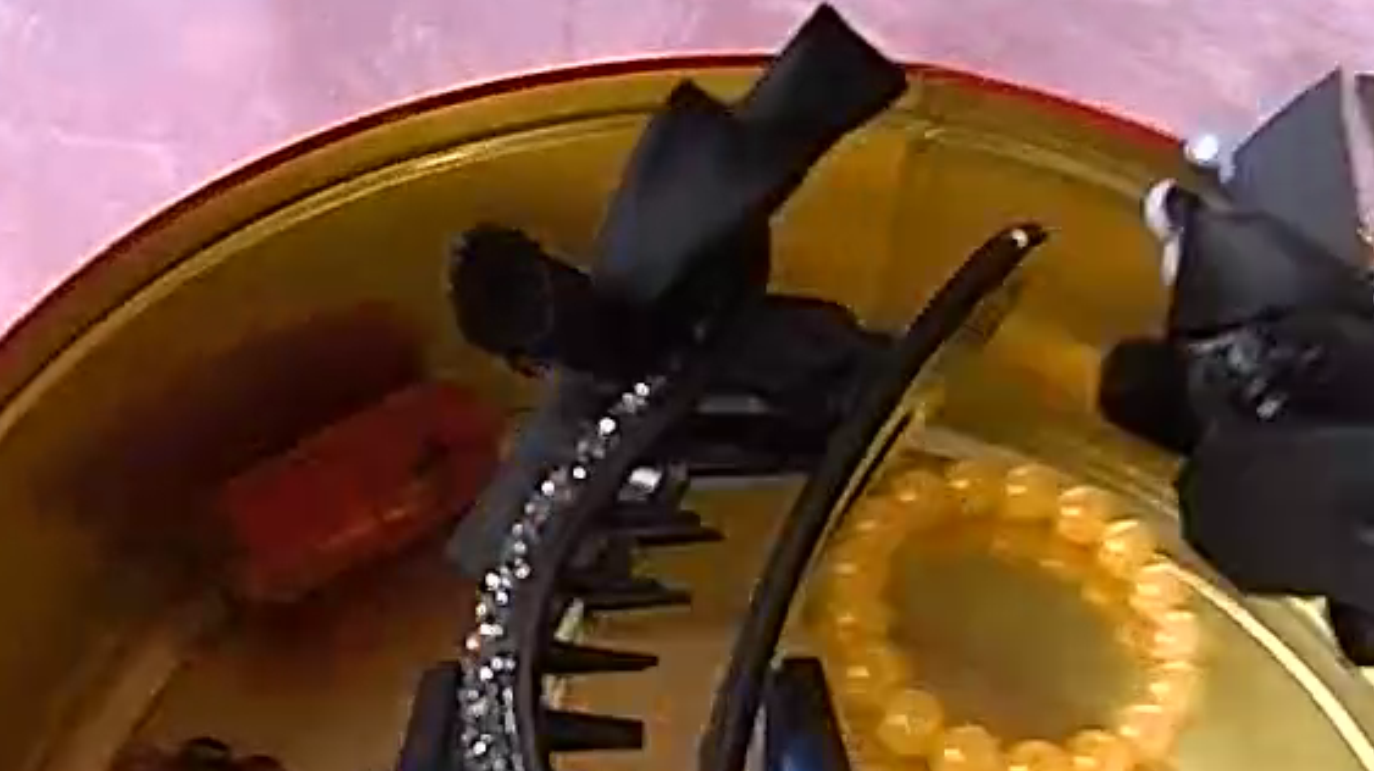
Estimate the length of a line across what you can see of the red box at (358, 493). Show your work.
Physical size: about 2.8 cm
Opposite edges: (321, 425), (397, 564)
Size in pixels = sqrt((397 - 321)^2 + (564 - 425)^2) = 158 px
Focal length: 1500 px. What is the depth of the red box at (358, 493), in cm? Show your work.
Depth = focal length * physical size / size in pixels = 1500 * 2.8 / 158 = 26.6 cm
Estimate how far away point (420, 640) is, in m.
0.268
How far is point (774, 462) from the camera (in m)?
0.123
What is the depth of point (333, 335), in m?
0.259
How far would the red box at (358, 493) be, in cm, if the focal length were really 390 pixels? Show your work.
Depth = focal length * physical size / size in pixels = 390 * 2.8 / 158 = 6.9 cm
